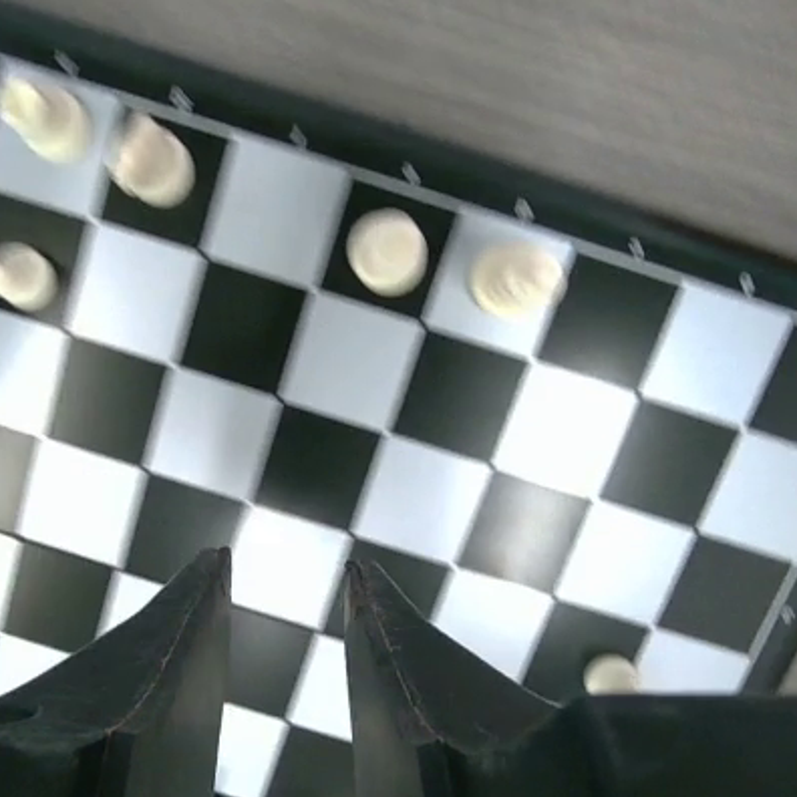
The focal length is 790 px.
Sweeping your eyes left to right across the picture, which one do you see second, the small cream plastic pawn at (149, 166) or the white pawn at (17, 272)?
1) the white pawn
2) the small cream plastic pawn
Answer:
2) the small cream plastic pawn
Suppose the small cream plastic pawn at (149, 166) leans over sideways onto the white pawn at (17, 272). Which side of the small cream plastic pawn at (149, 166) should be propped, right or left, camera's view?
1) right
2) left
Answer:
2) left
